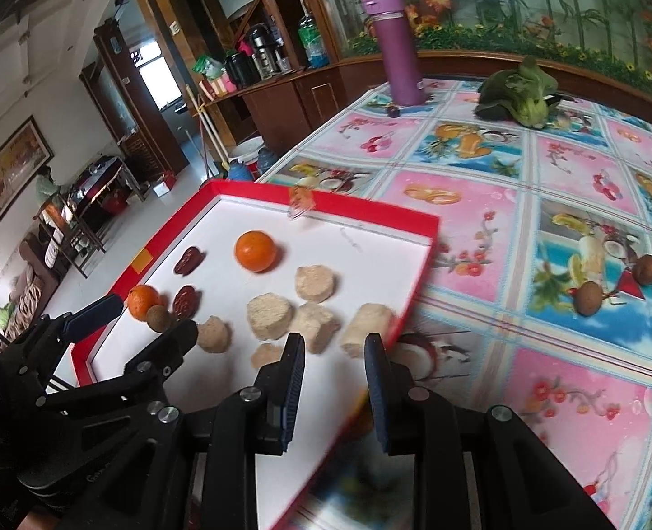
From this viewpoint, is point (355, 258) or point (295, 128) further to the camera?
point (295, 128)

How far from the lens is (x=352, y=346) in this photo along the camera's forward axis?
14.4 centimetres

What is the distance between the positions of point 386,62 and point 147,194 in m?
3.682

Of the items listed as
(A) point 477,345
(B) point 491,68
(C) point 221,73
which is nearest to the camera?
(A) point 477,345

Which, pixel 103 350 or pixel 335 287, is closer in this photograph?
pixel 335 287

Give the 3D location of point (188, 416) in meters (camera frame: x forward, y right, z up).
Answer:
(0.069, -0.043, -0.047)

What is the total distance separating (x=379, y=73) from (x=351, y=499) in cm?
143.0

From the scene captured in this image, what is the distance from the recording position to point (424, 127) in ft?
1.088

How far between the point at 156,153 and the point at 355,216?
377.3 centimetres

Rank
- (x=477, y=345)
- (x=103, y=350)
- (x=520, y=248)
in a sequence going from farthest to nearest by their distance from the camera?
1. (x=103, y=350)
2. (x=520, y=248)
3. (x=477, y=345)

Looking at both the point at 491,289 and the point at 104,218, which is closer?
the point at 491,289

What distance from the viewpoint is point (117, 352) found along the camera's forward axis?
0.677ft

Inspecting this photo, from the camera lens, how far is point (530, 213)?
0.185 meters

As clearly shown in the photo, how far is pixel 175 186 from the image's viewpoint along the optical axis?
9.167 feet

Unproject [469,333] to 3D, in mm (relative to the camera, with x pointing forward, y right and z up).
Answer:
(146, 85, -41)

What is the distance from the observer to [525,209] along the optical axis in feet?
0.621

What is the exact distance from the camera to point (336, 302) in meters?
0.184

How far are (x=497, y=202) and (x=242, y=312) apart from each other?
0.228 meters

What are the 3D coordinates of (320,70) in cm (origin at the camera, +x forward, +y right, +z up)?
(114.4, -3.3, 96.9)

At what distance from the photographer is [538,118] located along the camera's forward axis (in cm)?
24.7

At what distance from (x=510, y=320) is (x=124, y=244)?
3.072 meters

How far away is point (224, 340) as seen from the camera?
0.177 meters

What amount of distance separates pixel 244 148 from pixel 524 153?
188.8cm
